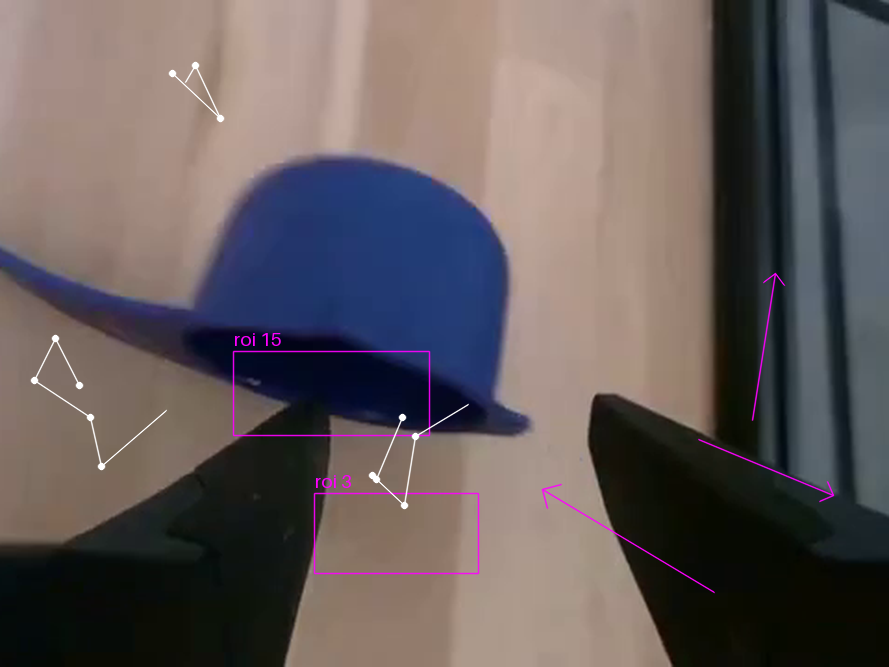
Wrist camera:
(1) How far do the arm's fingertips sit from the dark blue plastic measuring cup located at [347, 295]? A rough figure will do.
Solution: ~32 millimeters
